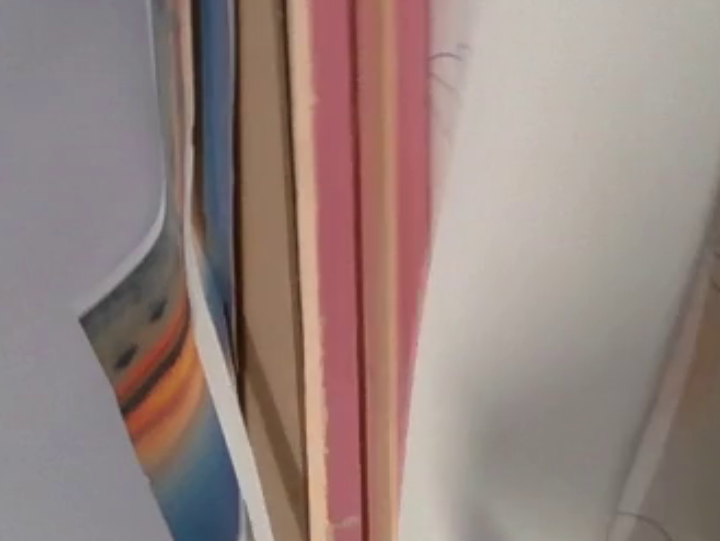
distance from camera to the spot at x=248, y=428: 378 mm
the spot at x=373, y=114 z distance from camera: 169 mm
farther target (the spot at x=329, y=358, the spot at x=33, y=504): the spot at x=33, y=504
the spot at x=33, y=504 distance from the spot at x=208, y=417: 235 mm
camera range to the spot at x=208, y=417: 497 mm
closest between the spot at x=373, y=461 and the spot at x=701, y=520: the spot at x=701, y=520
